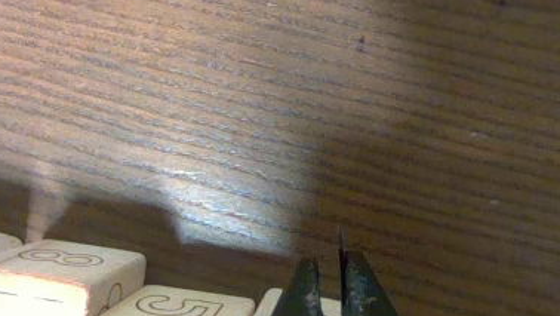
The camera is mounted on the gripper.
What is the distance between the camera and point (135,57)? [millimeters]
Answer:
Roughly 133 millimetres
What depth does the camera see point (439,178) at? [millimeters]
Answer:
Roughly 122 millimetres
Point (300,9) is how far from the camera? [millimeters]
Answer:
Roughly 127 millimetres
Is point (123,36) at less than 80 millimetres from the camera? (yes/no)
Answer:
No
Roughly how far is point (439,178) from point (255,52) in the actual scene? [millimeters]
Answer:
Roughly 59 millimetres
